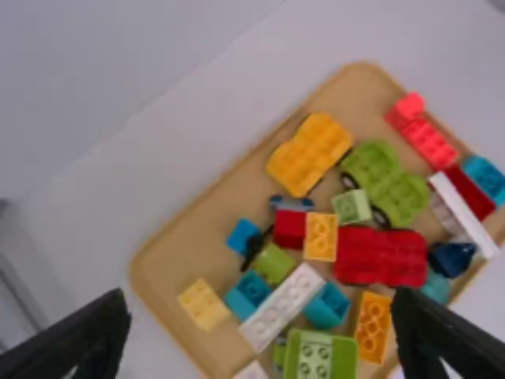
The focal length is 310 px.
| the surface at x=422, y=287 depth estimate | 317 millimeters |
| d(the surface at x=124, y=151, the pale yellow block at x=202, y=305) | 201 millimeters |
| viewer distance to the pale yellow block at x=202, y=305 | 312 millimeters |
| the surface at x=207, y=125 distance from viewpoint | 374 millimeters |
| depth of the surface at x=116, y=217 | 351 millimeters |
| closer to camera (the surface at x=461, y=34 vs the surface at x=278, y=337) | the surface at x=278, y=337 |
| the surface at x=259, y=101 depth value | 381 millimeters |
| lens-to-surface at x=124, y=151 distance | 367 millimeters |
